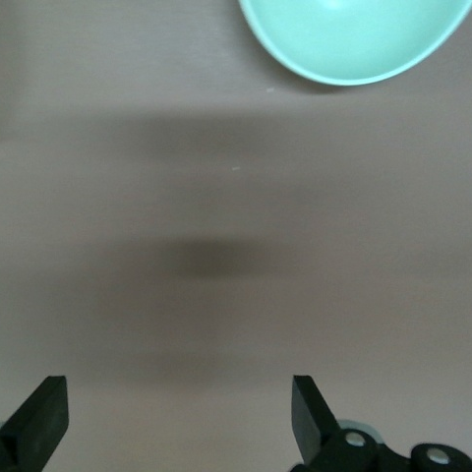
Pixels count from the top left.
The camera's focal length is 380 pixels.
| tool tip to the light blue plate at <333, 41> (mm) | 226 |
